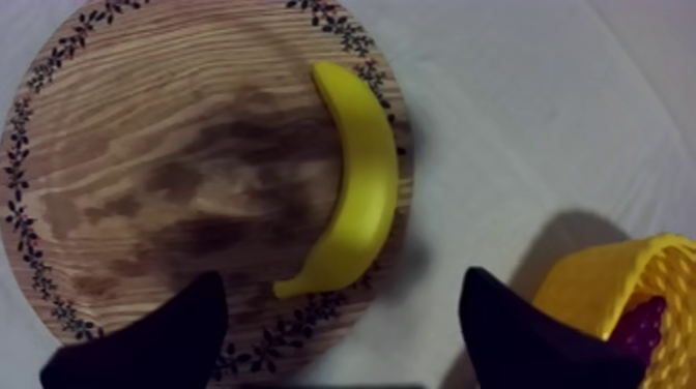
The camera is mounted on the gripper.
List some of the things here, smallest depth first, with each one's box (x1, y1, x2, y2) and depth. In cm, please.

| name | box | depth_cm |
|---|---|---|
| yellow basket | [533, 234, 696, 389] | 20.2 |
| yellow banana | [273, 62, 398, 298] | 22.4 |
| round wooden plate | [0, 0, 412, 385] | 23.7 |
| purple grape bunch | [609, 296, 667, 365] | 25.0 |

